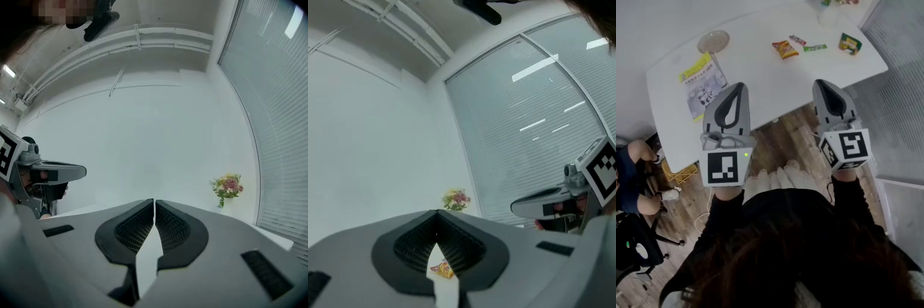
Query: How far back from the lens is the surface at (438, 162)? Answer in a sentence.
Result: The surface at (438, 162) sits about 1072 mm away.
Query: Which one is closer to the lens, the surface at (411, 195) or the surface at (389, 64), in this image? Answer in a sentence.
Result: The surface at (411, 195) is the nearer one.
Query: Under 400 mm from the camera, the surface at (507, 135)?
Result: No
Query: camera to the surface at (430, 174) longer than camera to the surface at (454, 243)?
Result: Yes
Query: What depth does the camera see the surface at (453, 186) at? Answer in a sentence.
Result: I'd estimate 971 mm.
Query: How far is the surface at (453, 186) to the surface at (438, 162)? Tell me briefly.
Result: About 274 mm, straight-line.
